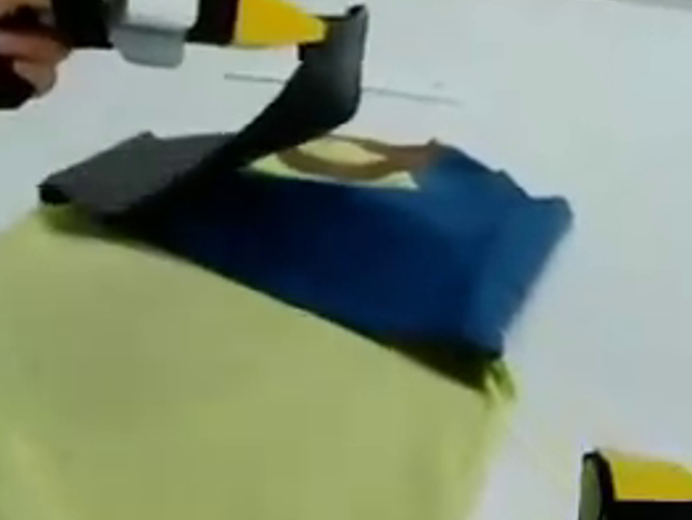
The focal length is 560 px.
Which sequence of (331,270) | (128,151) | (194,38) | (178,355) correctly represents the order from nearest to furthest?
(194,38), (178,355), (331,270), (128,151)

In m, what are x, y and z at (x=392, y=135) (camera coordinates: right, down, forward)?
(0.039, -0.100, 0.450)

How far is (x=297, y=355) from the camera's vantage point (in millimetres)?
251

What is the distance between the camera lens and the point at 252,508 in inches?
7.45

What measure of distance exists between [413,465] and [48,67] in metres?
0.231

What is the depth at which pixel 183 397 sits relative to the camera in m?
0.232

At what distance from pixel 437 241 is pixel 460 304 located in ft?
0.178

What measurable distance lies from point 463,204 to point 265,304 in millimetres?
141

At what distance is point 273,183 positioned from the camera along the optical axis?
15.03 inches

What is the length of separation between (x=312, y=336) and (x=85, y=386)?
110mm

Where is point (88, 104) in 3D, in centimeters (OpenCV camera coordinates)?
(-29.5, -17.7, 57.8)

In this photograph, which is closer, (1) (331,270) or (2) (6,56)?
(2) (6,56)

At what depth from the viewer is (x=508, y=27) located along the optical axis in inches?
27.55

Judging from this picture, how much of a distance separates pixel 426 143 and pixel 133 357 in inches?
10.54

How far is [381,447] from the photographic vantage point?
8.17 inches

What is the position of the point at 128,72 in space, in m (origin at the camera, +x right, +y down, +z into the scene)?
(-0.284, -0.245, 0.666)

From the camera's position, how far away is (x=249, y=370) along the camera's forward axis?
0.797ft

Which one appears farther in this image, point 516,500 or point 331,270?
point 331,270

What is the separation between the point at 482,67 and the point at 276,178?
31.3 cm

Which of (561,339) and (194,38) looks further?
(561,339)

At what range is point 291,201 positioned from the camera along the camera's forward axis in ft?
1.185

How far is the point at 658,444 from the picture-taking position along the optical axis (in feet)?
0.619

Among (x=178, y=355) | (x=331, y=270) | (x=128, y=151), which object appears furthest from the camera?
(x=128, y=151)
